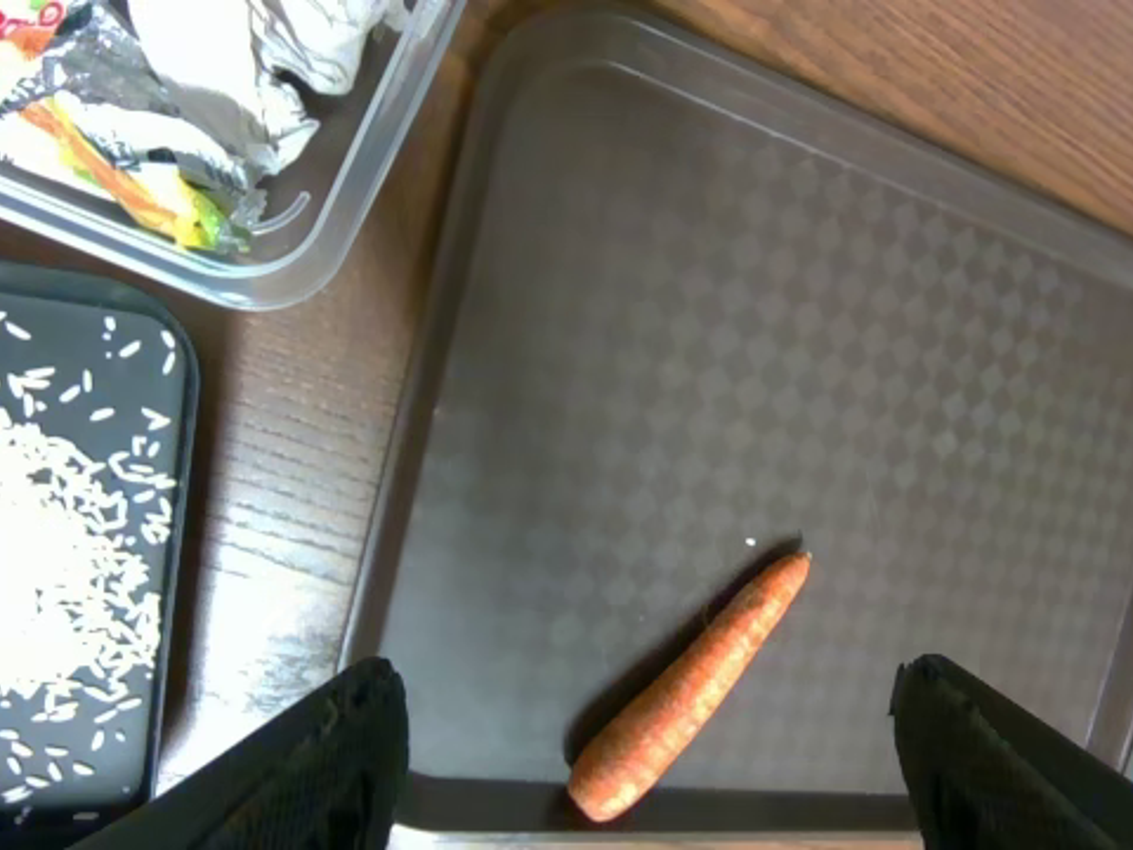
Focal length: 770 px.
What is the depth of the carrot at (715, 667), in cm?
30.0
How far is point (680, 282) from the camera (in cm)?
29.5
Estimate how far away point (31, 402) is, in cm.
22.5
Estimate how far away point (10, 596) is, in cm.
23.0
